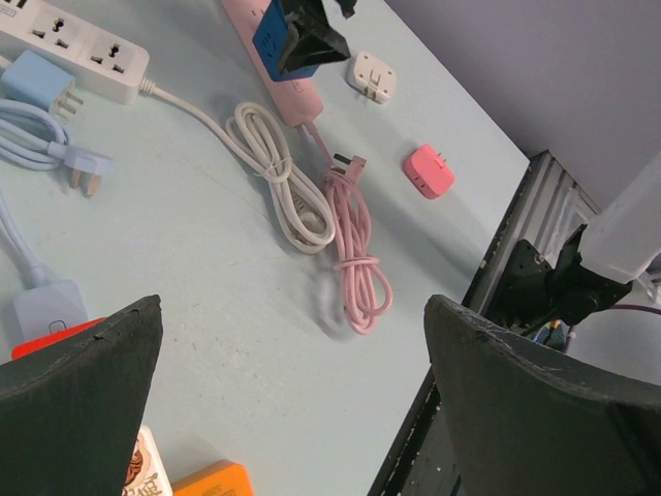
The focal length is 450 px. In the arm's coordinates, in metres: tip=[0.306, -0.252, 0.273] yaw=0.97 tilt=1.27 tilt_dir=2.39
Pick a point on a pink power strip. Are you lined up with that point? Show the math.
Pink power strip: pixel (298, 105)
Going straight down, the gripper lands at: (161, 375)
Error right in the image ≈ 0.115 m
Error up in the image ≈ 0.295 m
Image right, in the arm's axes = (cos(yaw), sin(yaw)) = (cos(0.97), sin(0.97)) = (0.565, 0.825)
Image up, in the arm's axes = (-sin(yaw), cos(yaw)) = (-0.825, 0.565)
Move = error right × image right + error up × image up = 0.115 × (0.565, 0.825) + 0.295 × (-0.825, 0.565) = (-0.178, 0.262) m
New position = tip + move = (0.306, -0.252) + (-0.178, 0.262) = (0.128, 0.010) m
Length of the move = √((-0.178)² + 0.262²) = 0.317 m
Lined up (within 0.02 m)? 0.317 ≥ 0.02, so no
